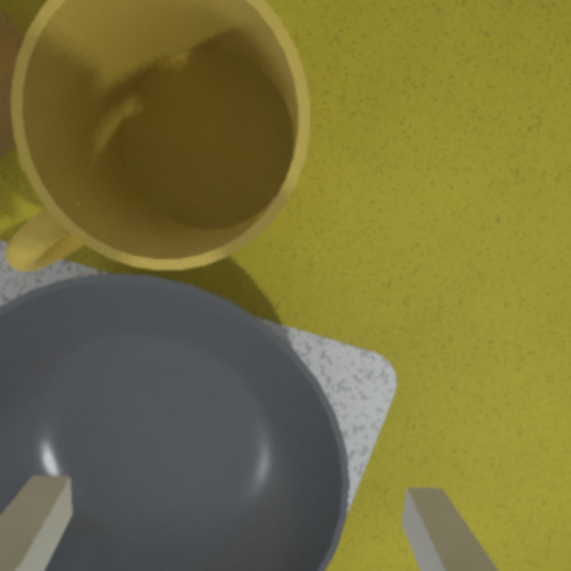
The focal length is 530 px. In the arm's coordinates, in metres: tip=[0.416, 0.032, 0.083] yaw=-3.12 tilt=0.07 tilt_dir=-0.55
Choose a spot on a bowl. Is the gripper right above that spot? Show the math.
Bowl: pixel (147, 456)
Where the gripper would land: (259, 358)
Offset right in the picture ≈ -0.055 m
Offset up in the picture ≈ -0.062 m
Picture right, in the arm's axes = (cos(yaw), sin(yaw)) = (cos(-3.12), sin(-3.12)) = (-1.000, -0.022)
Picture up, in the arm's axes = (-sin(yaw), cos(yaw)) = (0.022, -1.000)
Move = offset right * picture right + offset up * picture up = -0.055 * (-1.000, -0.022) + (-0.062) * (0.022, -1.000) = (0.054, 0.063) m
Goal = tip + move = (0.416, 0.032) + (0.054, 0.063) = (0.470, 0.095) m
Distance to move = sqrt(0.054^2 + 0.063^2) = 0.083 m
Lined up (within 0.02 m)? 0.083 >= 0.02, so no
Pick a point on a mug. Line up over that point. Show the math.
Mug: pixel (155, 120)
Where the gripper would land: (259, 358)
Offset right in the picture ≈ -0.050 m
Offset up in the picture ≈ 0.097 m
Picture right, in the arm's axes = (cos(yaw), sin(yaw)) = (cos(-3.12), sin(-3.12)) = (-1.000, -0.022)
Picture up, in the arm's axes = (-sin(yaw), cos(yaw)) = (0.022, -1.000)
Move = offset right * picture right + offset up * picture up = -0.050 * (-1.000, -0.022) + 0.097 * (0.022, -1.000) = (0.052, -0.096) m
Goal = tip + move = (0.416, 0.032) + (0.052, -0.096) = (0.468, -0.064) m
Distance to move = sqrt(0.052^2 + (-0.096)^2) = 0.109 m
Already lined up (within 0.02 m)? 0.109 >= 0.02, so no
